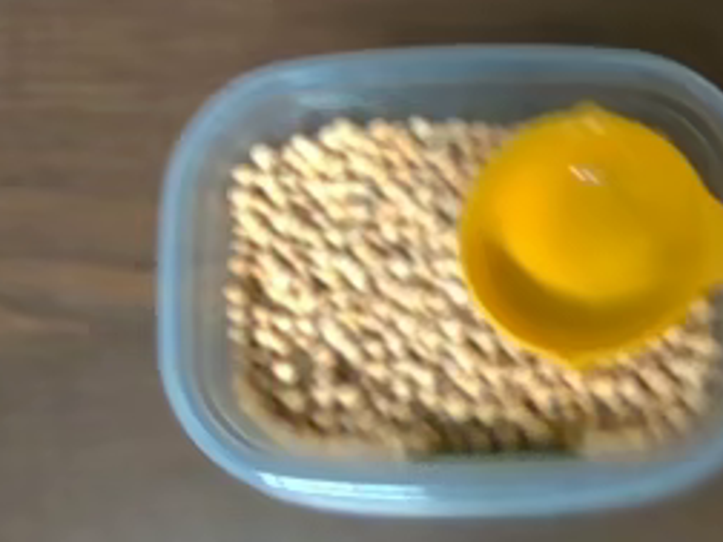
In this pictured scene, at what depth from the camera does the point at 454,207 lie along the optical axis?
0.866 ft

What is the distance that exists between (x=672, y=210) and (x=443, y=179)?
66 mm

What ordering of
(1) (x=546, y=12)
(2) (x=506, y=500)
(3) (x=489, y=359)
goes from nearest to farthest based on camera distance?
(2) (x=506, y=500)
(3) (x=489, y=359)
(1) (x=546, y=12)

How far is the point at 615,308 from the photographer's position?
0.242 meters

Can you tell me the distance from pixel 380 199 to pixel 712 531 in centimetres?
15.0

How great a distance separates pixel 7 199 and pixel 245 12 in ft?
0.347

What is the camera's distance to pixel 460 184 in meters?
0.264

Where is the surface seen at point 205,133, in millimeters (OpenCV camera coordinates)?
(-41, -36, 255)

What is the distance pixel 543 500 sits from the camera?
0.757ft

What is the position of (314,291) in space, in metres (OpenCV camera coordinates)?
(-0.013, 0.006, 0.270)

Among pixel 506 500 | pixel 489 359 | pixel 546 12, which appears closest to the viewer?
pixel 506 500

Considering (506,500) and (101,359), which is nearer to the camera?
(506,500)

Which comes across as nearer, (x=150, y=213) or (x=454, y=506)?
(x=454, y=506)

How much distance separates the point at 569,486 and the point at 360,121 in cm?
11.6

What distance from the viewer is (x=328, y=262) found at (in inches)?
10.64

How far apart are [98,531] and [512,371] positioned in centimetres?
15.4

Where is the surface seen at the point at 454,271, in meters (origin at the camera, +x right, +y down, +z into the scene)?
(0.027, 0.000, 0.262)

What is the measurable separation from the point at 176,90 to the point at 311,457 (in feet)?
0.507

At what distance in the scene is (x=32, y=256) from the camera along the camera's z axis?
33.4cm

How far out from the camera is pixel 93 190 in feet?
1.100

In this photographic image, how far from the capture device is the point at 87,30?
1.137 ft

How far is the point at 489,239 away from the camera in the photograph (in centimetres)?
25.1
